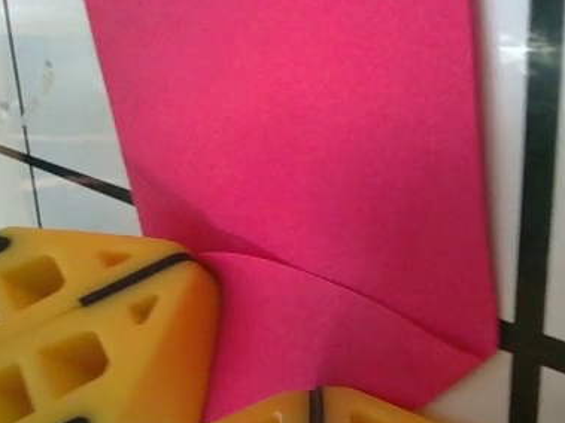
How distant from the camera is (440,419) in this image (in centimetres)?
8.2

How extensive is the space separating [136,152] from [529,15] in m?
0.100

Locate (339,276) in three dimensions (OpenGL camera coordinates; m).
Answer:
(0.009, -0.010, -0.092)

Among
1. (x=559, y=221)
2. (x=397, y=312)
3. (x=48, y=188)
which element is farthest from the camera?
(x=48, y=188)

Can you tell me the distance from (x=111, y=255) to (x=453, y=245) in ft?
0.235

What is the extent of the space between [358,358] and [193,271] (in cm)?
3.9

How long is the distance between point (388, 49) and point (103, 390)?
7.0 centimetres

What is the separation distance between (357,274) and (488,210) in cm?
2.5

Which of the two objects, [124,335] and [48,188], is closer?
[124,335]

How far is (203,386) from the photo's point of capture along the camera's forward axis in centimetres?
11.9

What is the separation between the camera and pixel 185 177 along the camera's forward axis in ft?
0.406

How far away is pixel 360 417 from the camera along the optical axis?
0.080 meters

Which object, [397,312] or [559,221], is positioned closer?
[559,221]

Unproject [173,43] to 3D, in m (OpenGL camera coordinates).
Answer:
(-0.021, 0.033, -0.116)

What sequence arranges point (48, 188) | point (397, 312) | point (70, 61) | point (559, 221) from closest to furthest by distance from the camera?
point (559, 221), point (397, 312), point (70, 61), point (48, 188)

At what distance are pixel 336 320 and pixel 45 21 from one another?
0.453 ft

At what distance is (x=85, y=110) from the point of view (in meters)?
0.166

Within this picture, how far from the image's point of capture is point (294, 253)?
0.327ft

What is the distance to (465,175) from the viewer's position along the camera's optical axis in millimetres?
69

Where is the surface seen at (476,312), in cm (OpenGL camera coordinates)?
(2.4, -1.2, -7.2)

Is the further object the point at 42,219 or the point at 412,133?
the point at 42,219

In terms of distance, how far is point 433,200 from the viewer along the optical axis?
7.4 cm

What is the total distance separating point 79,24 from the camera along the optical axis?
15.7 cm
